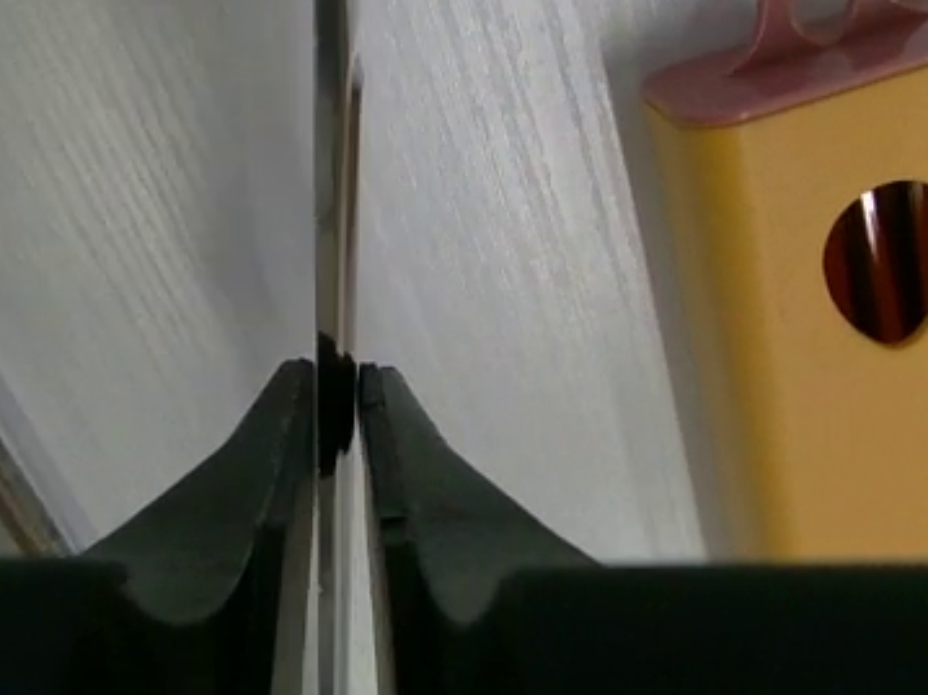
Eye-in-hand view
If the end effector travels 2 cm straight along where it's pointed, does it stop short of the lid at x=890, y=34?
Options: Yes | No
Yes
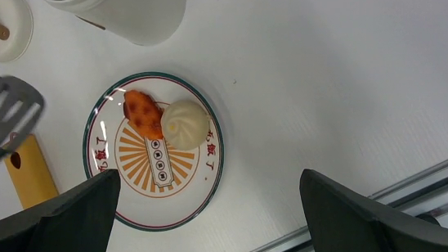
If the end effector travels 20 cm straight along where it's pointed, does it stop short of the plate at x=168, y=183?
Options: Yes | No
No
